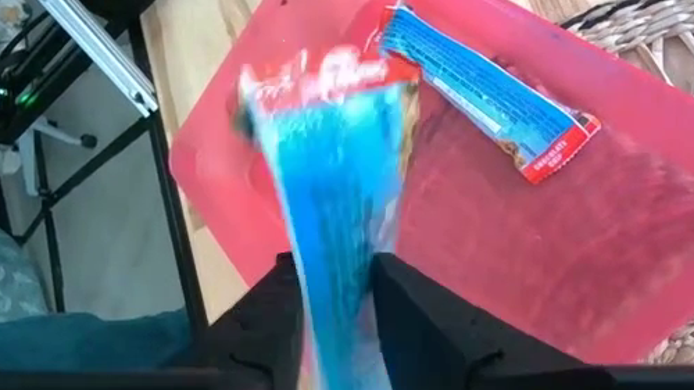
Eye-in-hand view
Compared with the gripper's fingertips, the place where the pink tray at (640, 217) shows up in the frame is higher.
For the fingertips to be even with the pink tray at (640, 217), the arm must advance 9.6 cm.
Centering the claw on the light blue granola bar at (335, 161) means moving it 0.4 cm left and 3.1 cm up.
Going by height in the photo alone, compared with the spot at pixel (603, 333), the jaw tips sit higher.
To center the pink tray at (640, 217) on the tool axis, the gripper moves 14.5 cm right and 2.5 cm down.
